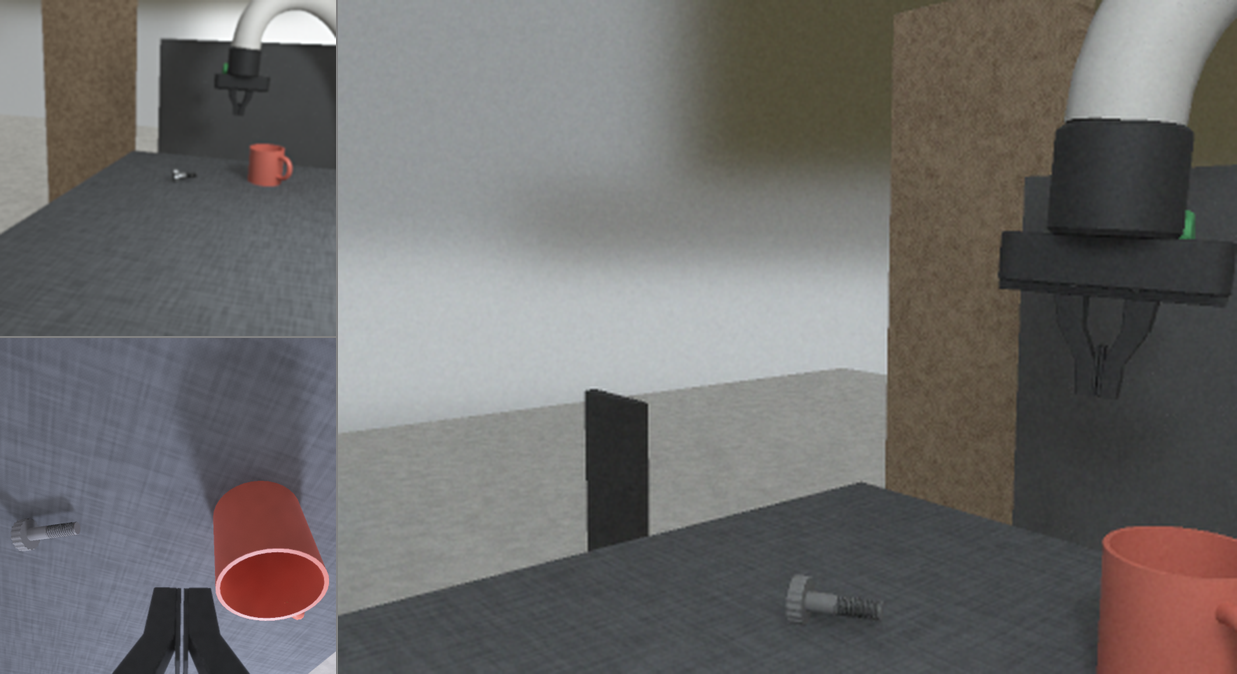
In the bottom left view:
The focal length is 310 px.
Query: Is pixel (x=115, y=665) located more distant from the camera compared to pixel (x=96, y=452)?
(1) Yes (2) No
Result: 1
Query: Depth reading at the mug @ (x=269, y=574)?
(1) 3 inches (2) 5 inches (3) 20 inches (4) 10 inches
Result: 4
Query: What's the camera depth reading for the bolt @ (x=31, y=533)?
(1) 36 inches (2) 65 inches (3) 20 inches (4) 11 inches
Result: 4
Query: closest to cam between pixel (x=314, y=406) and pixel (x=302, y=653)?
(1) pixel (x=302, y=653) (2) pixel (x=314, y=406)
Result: 2
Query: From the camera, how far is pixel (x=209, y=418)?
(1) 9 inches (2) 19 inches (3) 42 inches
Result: 1
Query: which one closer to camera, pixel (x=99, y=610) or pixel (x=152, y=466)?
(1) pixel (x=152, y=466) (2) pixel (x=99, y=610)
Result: 1
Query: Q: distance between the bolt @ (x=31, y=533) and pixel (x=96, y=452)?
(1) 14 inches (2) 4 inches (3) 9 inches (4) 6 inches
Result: 2
